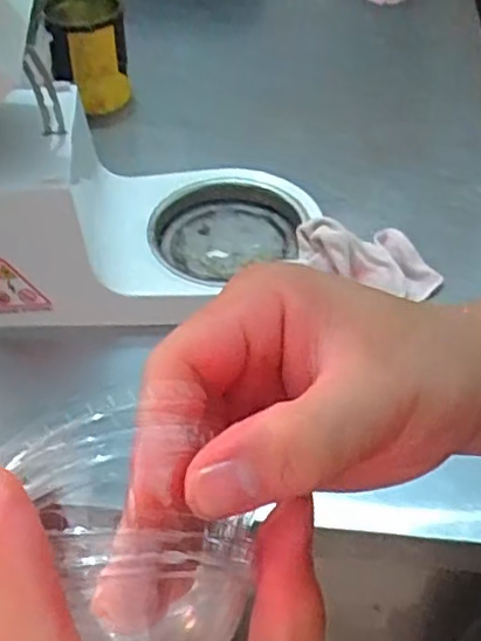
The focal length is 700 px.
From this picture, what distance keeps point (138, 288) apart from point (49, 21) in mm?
370

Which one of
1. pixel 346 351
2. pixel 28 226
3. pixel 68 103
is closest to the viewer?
pixel 346 351

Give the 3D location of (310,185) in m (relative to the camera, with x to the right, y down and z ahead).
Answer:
(0.076, -0.147, 0.807)

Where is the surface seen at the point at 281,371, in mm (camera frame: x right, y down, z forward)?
(11, 14, 190)

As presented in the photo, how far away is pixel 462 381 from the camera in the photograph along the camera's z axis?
0.188 meters

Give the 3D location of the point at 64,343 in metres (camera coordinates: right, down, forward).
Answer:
(-0.174, 0.023, 0.683)

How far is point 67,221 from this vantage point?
58.7 centimetres

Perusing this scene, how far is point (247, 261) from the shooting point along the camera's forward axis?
72.4 cm

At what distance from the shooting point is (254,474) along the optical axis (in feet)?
0.505

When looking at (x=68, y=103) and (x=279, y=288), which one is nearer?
(x=279, y=288)

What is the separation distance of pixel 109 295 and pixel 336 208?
28.6cm

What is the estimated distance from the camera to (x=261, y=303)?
0.185 meters

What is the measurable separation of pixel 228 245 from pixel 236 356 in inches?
22.48

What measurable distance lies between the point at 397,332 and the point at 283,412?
0.046 meters

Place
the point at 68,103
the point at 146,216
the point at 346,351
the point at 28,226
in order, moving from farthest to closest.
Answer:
the point at 146,216
the point at 68,103
the point at 28,226
the point at 346,351

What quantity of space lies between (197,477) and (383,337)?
0.211 ft

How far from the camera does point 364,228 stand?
0.795 meters

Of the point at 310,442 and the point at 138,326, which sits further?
the point at 138,326

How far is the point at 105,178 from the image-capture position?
0.734 meters

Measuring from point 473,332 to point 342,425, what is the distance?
6.7 cm

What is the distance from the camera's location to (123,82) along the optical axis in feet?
2.937

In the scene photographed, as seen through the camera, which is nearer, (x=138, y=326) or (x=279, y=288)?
(x=279, y=288)

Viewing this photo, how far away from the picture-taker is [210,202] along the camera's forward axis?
0.772 m
